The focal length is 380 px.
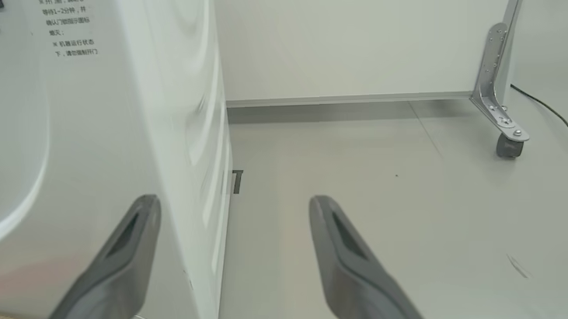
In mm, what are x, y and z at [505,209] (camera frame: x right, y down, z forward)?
(379, 88, 726)

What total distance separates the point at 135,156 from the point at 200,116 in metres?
0.187

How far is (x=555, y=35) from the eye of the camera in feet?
4.612

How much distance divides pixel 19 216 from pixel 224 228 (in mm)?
349

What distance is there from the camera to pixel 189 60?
1.330 feet

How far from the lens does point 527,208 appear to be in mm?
730

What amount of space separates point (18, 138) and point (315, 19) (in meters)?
0.644

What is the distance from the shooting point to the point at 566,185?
78.1 centimetres

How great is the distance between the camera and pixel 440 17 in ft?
2.643

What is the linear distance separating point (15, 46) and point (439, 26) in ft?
2.555

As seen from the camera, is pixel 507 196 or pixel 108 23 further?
pixel 507 196

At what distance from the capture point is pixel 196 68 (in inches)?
17.36

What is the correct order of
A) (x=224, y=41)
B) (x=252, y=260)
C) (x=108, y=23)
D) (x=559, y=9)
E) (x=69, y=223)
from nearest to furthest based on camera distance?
(x=108, y=23), (x=69, y=223), (x=252, y=260), (x=224, y=41), (x=559, y=9)

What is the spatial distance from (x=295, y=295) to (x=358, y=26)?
1.780ft

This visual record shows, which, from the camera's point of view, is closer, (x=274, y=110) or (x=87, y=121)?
(x=87, y=121)

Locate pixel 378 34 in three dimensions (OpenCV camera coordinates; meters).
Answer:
(0.187, -0.252, 0.821)

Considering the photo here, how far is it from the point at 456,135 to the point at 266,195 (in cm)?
45.9

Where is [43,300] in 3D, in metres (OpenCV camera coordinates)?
(-0.257, 0.153, 0.369)

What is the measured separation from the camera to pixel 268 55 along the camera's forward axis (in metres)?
0.837

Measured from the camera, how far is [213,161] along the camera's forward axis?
0.531 m

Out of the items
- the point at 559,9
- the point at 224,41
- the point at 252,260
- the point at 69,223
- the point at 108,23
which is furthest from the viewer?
the point at 559,9

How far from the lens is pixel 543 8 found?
5.387 feet

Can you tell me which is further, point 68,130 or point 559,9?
point 559,9
